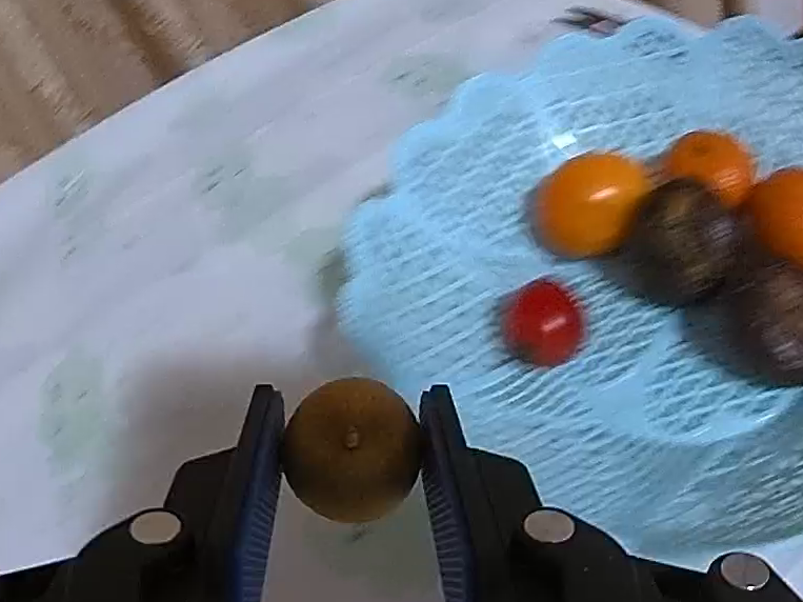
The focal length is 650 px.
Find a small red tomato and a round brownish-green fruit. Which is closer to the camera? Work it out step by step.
Small red tomato: pixel (545, 321), depth ≈ 20.4 cm
Round brownish-green fruit: pixel (354, 450), depth ≈ 10.6 cm
Compare the depths: 10.6 < 20.4
Closer: round brownish-green fruit
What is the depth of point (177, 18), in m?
0.642
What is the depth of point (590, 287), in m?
0.233
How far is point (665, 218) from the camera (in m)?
0.196
